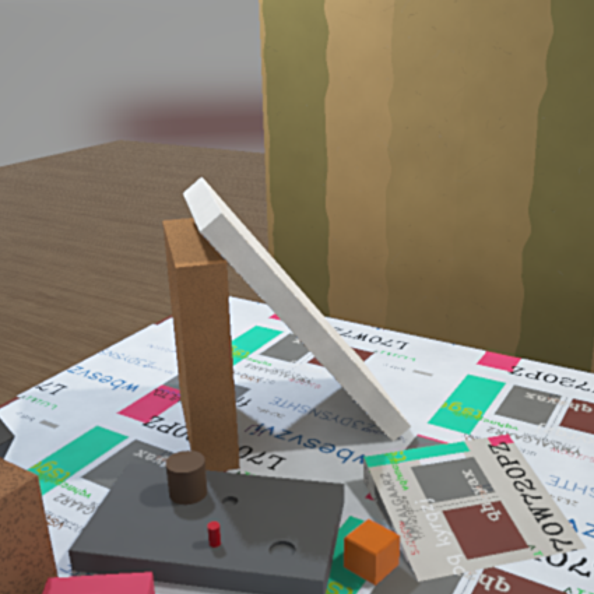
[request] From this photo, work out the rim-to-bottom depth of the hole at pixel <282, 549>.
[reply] 0.3 centimetres
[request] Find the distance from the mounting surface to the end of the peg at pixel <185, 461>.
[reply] 2.6 centimetres
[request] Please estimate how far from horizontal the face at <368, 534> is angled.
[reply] 0°
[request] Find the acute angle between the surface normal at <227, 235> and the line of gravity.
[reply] 90°
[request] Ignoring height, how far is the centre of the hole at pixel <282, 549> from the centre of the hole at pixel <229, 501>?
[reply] 6.2 centimetres
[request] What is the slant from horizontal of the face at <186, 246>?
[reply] 0°
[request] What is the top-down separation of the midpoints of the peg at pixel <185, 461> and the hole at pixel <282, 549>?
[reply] 8.9 centimetres
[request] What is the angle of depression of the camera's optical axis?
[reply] 21°
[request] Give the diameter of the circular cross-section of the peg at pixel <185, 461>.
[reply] 2.7 centimetres
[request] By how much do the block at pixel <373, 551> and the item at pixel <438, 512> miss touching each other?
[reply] 0.7 centimetres
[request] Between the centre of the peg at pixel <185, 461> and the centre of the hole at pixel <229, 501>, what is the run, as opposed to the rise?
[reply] 3.2 centimetres
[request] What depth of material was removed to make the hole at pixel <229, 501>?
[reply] 0.4 centimetres
